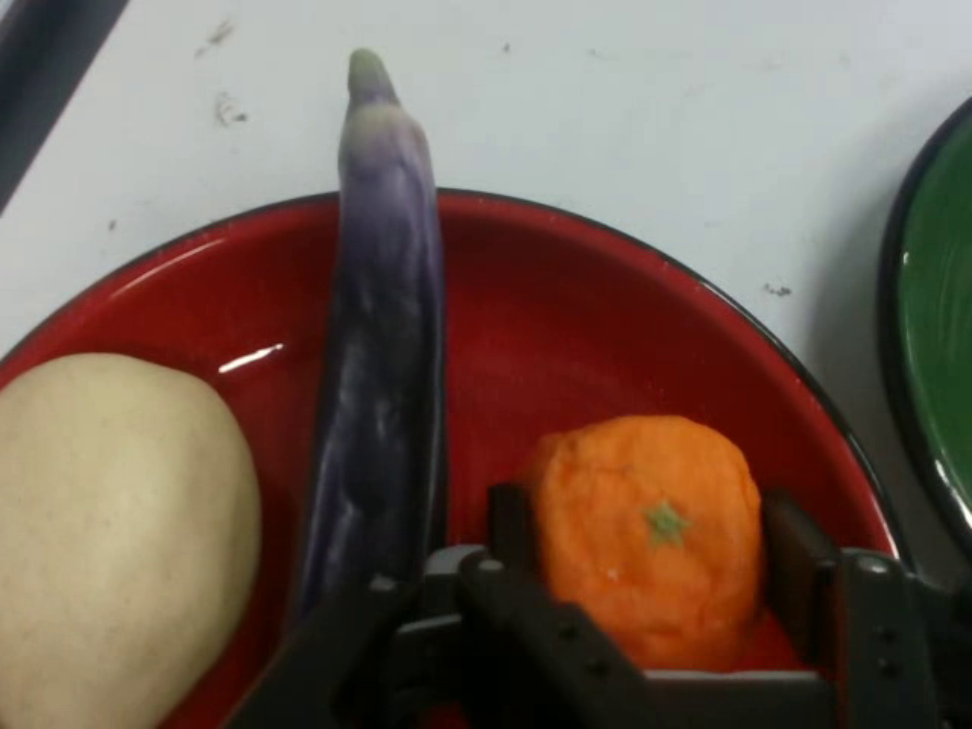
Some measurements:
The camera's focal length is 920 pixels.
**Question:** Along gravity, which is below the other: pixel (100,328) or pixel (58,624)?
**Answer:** Pixel (100,328).

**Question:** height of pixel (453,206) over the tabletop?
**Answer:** Roughly 1.5 in.

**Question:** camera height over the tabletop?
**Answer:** Roughly 9.4 in.

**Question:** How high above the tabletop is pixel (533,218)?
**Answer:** Roughly 1.4 in.

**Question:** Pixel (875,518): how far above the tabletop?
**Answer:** Roughly 1.5 in.

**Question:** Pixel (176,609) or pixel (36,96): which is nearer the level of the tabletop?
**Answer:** Pixel (36,96).

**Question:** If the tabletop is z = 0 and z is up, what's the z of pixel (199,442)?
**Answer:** Roughly 2.0 in.

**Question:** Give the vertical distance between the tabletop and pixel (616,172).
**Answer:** Roughly 0.0 in.

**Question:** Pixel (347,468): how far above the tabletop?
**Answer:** Roughly 1.9 in.

